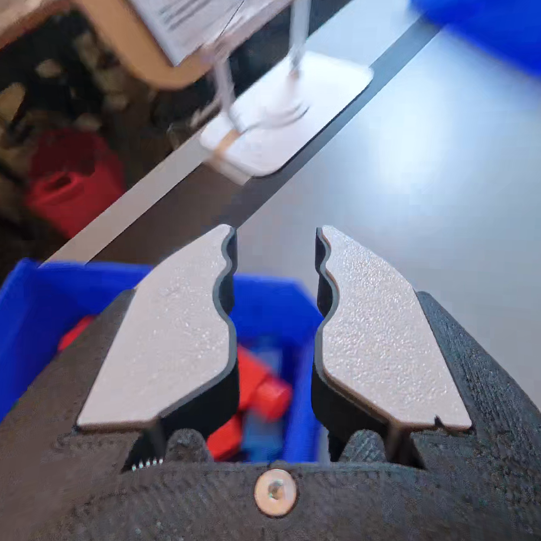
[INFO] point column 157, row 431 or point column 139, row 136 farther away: Point column 139, row 136.
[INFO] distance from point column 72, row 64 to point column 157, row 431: 236.5 cm.
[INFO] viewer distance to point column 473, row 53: 44.1 cm.
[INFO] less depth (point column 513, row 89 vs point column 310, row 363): Point column 310, row 363.
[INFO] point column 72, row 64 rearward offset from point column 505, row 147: 149.2 cm.
